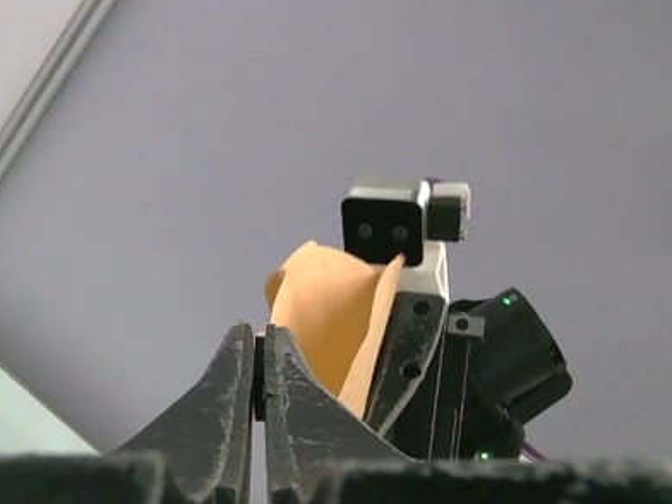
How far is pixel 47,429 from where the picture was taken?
~81.0 cm
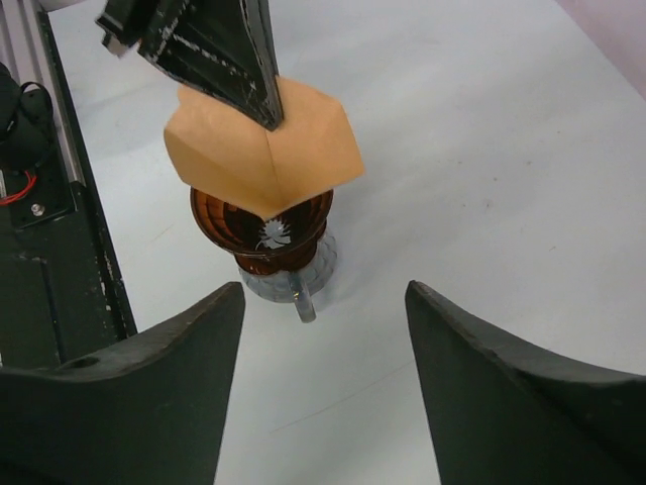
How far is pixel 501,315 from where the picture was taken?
~42.7 cm
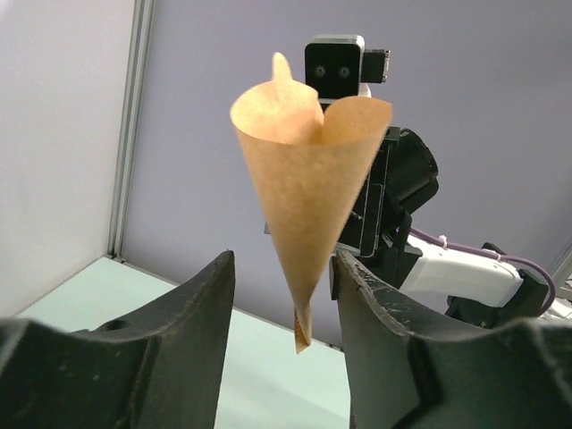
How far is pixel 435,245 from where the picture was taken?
~40.4 cm
